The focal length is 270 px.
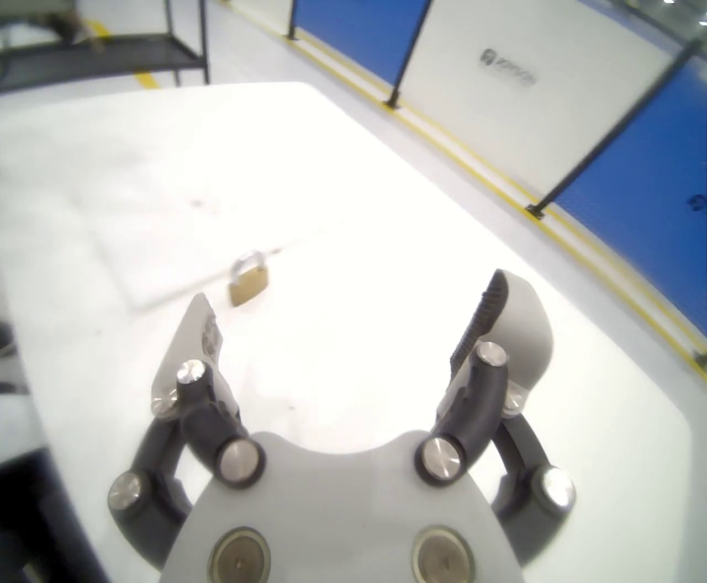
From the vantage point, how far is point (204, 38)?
0.823m

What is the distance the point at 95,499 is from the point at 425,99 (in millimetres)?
2660

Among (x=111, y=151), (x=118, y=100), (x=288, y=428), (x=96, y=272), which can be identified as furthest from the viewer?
(x=118, y=100)

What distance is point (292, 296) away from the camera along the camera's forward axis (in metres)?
0.294

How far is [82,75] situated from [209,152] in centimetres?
78.8

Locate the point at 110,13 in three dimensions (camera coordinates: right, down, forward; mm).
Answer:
(-1800, -2066, 1767)

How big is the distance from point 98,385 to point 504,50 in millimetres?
2406

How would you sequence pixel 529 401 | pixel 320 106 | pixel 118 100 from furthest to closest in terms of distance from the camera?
pixel 320 106
pixel 118 100
pixel 529 401

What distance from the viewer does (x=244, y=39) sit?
2.279 meters

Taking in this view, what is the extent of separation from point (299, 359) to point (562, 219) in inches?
86.99

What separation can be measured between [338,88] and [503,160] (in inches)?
57.13

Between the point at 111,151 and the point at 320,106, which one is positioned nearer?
the point at 111,151

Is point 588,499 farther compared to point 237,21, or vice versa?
point 237,21

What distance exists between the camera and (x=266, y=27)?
2.559 m

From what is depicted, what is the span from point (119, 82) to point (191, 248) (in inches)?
75.46

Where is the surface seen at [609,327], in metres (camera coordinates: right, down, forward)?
(1.445, 0.246, 1.360)

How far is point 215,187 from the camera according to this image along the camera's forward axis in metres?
0.356

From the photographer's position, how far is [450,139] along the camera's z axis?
6.849 feet

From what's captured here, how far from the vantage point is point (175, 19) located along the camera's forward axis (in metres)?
2.032

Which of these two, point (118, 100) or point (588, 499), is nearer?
point (588, 499)

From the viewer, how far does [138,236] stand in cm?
28.5

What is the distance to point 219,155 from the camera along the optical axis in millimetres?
395

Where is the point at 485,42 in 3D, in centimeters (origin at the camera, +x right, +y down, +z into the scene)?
(92.2, -157.7, 162.4)
